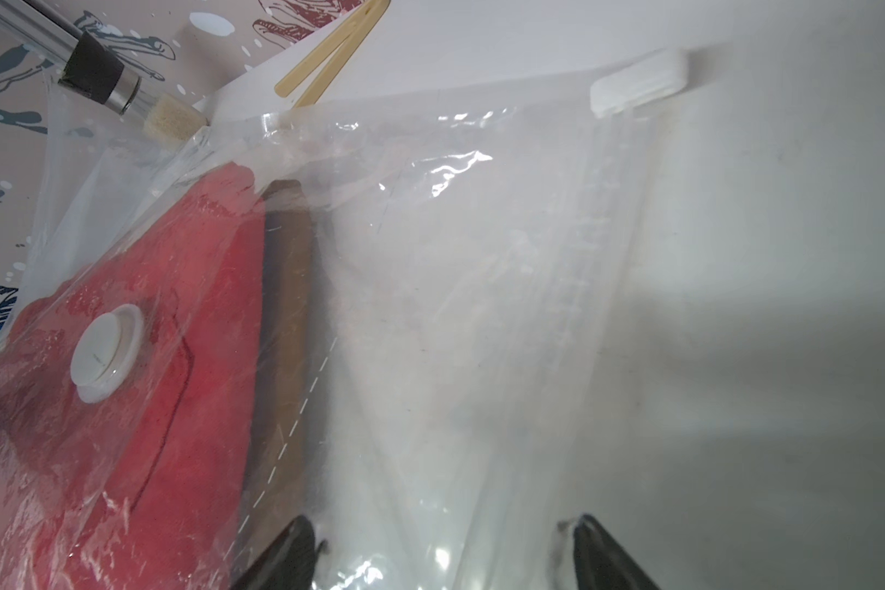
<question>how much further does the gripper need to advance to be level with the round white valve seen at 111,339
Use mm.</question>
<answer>Approx. 111 millimeters.</answer>
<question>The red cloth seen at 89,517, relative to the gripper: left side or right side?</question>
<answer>Left, I think.</answer>
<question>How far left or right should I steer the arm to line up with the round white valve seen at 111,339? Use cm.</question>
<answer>Looks like 18.0 centimeters left.</answer>
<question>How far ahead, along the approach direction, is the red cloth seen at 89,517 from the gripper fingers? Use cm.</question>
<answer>4.8 centimeters ahead.</answer>
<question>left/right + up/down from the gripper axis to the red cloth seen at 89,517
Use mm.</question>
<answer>Move 160 millimeters left and 60 millimeters down.</answer>
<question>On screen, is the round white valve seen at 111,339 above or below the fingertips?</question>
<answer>The round white valve seen at 111,339 appears above the fingertips in the image.</answer>
